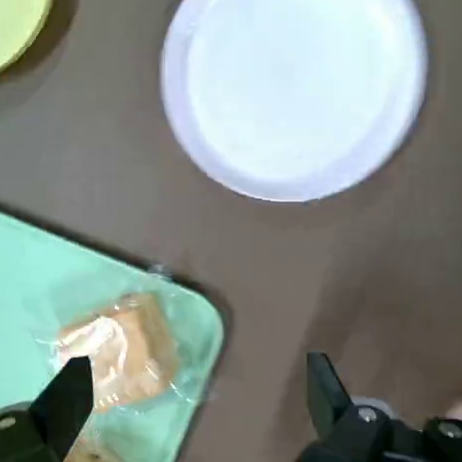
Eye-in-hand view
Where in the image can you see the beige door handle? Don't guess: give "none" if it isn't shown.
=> none
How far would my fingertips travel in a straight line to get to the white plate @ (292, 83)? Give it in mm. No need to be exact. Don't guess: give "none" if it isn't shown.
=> 221 millimetres
